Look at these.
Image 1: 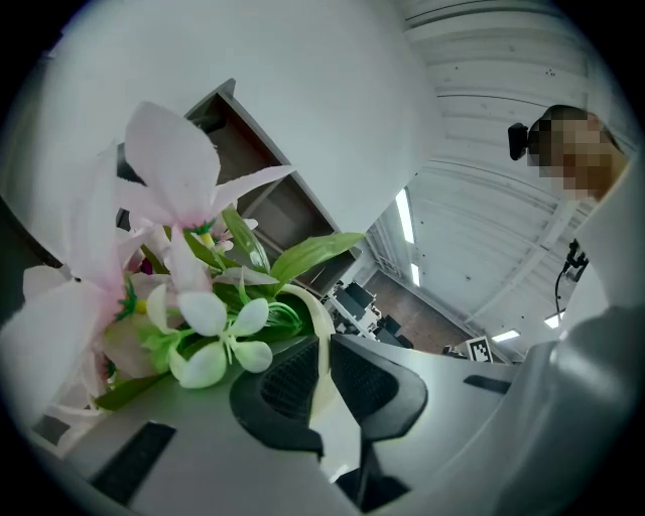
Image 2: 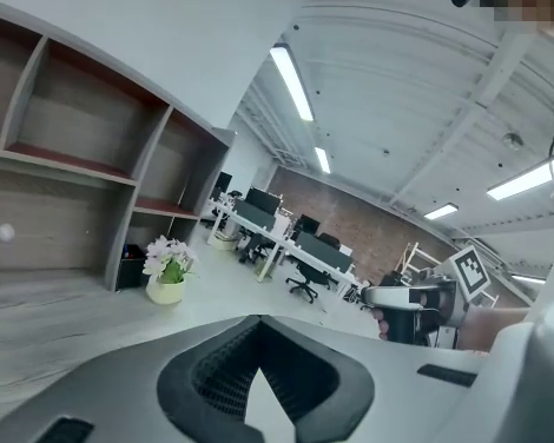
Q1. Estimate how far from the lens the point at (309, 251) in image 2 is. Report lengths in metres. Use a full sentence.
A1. The point at (309, 251) in image 2 sits 2.39m from the camera.

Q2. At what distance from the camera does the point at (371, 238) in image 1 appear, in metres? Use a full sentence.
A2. The distance from the camera to the point at (371, 238) in image 1 is 4.41m.

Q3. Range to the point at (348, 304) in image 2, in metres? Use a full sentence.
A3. The range from the camera to the point at (348, 304) in image 2 is 3.31m.

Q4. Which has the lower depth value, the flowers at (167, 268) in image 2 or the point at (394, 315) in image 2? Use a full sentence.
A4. Between the flowers at (167, 268) in image 2 and the point at (394, 315) in image 2, the one closer to the camera is the point at (394, 315) in image 2.

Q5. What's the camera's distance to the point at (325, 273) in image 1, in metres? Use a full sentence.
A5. The point at (325, 273) in image 1 lies at roughly 0.88m from the camera.

